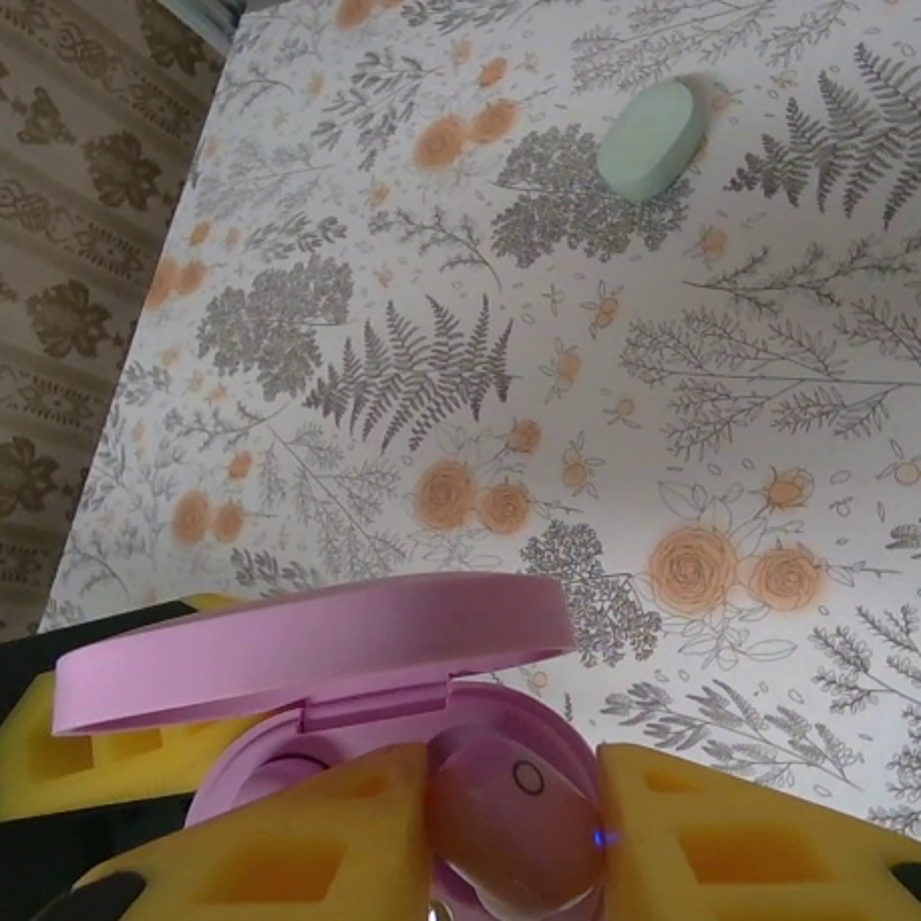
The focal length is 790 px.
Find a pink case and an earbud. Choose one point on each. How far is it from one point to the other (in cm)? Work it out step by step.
Pink case: at (358, 662), depth: about 7.2 cm
Earbud: at (509, 823), depth: about 8.3 cm
Offset across the image: about 2.4 cm
Depth offset = 8.3 - 7.2 = 1.1 cm
Straight-line distance = sqrt(offset across the image^2 + depth offset^2) = sqrt(2.4^2 + 1.1^2) = 2.6 cm
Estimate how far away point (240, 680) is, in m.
0.072
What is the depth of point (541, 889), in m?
0.083
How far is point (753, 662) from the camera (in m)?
0.333
